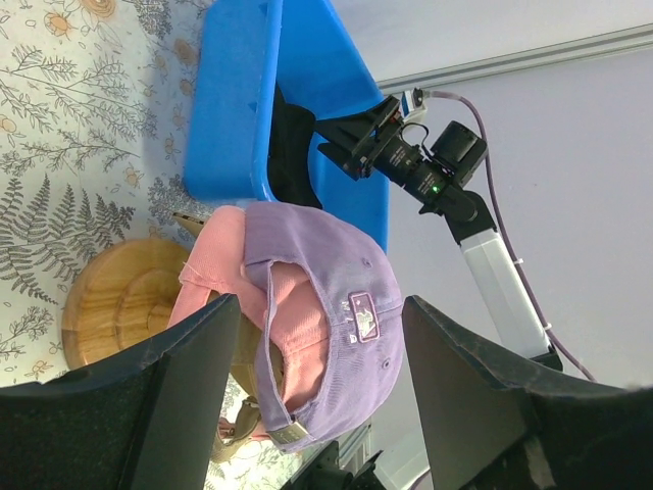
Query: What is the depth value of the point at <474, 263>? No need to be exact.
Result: 55 centimeters
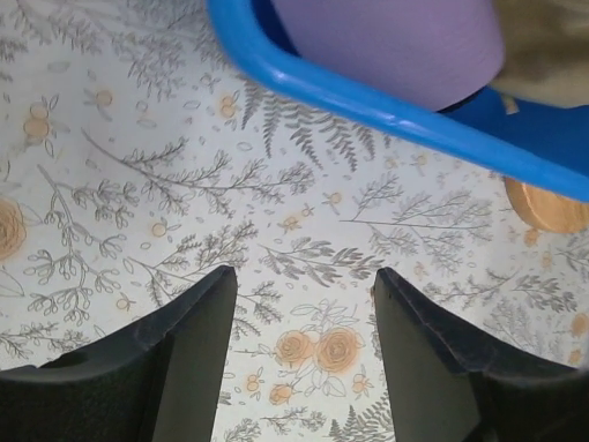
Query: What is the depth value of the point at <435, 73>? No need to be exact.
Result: 27 centimeters
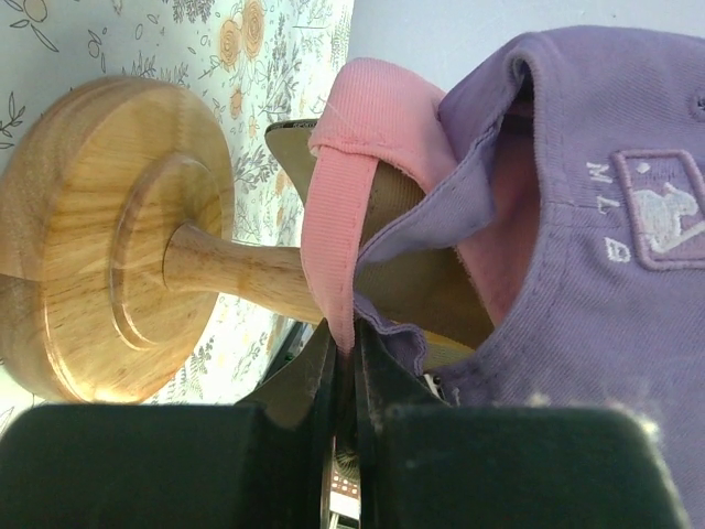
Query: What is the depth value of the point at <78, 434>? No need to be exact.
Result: 3 centimeters
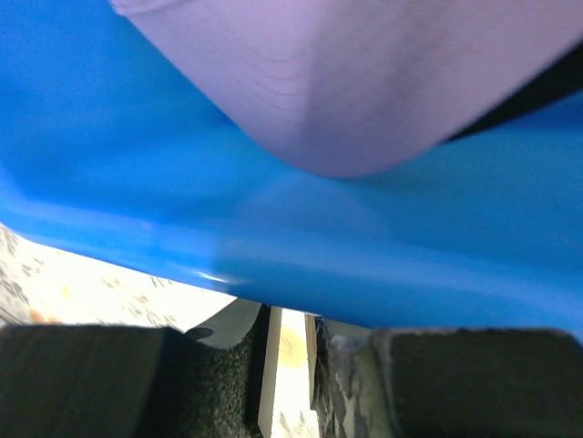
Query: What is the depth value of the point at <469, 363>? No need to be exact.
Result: 3 centimeters
